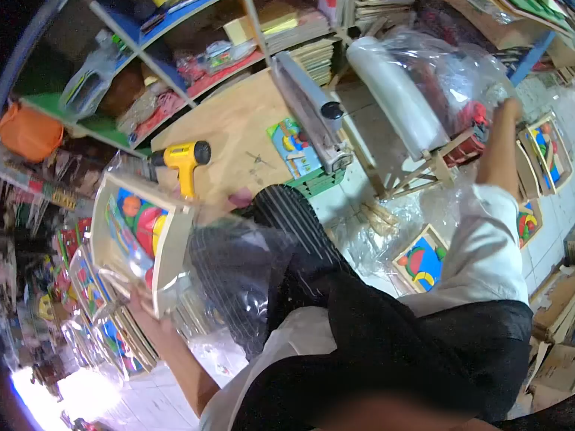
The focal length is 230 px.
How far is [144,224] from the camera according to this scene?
34.9 centimetres

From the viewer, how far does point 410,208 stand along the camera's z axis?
830 mm

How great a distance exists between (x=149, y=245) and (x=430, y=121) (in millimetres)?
767

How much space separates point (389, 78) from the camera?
593mm

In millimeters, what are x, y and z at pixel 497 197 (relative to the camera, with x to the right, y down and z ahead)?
(314, -29, 236)

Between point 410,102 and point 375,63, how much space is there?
0.184 meters

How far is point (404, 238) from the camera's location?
0.783 m

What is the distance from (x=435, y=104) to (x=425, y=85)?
71mm

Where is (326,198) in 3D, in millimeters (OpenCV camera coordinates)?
(157, -69, 912)

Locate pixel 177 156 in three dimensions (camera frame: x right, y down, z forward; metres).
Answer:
(-0.334, -0.173, 0.617)

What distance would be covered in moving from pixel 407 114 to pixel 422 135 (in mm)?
85

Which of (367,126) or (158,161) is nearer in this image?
(158,161)

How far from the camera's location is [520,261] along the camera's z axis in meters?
0.161

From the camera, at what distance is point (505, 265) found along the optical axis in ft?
0.509

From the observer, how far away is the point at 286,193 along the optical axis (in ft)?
1.829

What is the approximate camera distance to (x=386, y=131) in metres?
0.905

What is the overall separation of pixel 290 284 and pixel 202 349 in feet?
2.556

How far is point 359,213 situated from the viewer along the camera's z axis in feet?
2.876

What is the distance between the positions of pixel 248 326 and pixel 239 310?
43mm
